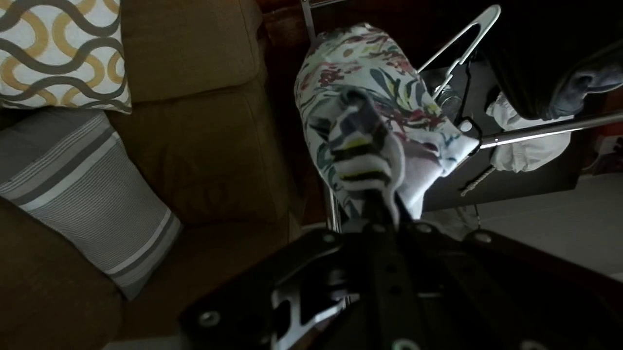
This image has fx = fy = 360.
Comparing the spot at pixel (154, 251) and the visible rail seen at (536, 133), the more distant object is the spot at pixel (154, 251).
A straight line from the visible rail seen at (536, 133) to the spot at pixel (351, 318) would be 68.7 centimetres long.
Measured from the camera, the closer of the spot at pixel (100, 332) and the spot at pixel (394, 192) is the spot at pixel (394, 192).
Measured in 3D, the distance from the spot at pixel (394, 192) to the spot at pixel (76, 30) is 85.2 centimetres.
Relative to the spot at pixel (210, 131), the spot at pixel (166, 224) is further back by 19.6 centimetres.
